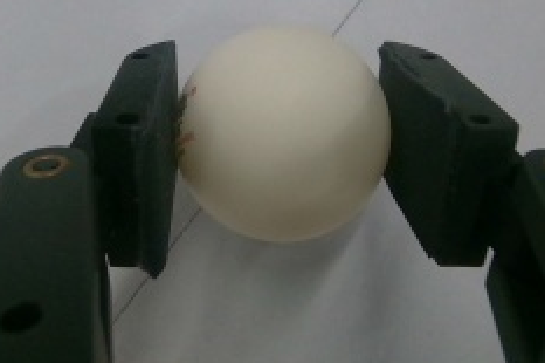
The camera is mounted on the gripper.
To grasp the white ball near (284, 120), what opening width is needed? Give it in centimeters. approx. 3.5 cm
